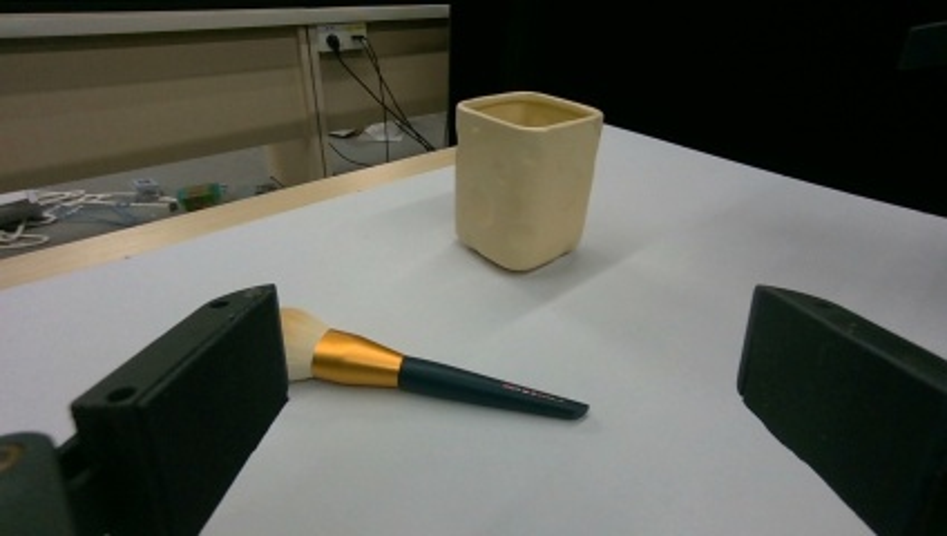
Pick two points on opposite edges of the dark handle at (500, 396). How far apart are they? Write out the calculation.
Actual span ≈ 9.4 cm
Edge pixels: (399, 371), (581, 416)
Apparent span = sqrt((581 - 399)^2 + (416 - 371)^2) = 187 px
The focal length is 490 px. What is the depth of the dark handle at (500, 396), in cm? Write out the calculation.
Distance from the camera = focal length * actual span / apparent span = 490 * 9.4 / 187 = 24.6 cm
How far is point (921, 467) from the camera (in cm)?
6.0
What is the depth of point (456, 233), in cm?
38.3
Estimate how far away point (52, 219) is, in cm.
166.2
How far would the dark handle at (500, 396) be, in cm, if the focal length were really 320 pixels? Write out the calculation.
Distance from the camera = focal length * actual span / apparent span = 320 * 9.4 / 187 = 16.1 cm
